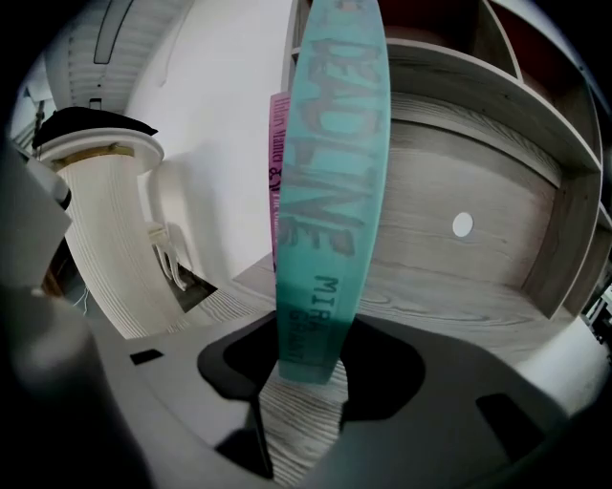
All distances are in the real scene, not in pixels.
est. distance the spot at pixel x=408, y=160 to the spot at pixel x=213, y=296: 38.8 cm.
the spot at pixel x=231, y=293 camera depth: 18.8 cm.
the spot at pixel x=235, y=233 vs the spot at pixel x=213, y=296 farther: The spot at pixel x=235, y=233.
